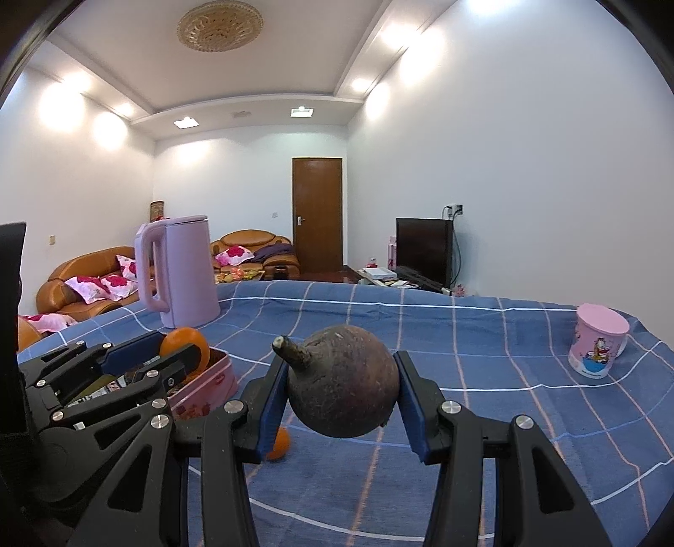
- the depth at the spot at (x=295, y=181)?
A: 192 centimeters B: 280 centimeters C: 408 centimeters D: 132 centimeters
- C
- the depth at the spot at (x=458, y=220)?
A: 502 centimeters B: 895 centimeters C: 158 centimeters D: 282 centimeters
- C
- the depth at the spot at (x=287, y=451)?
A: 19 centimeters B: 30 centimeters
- A
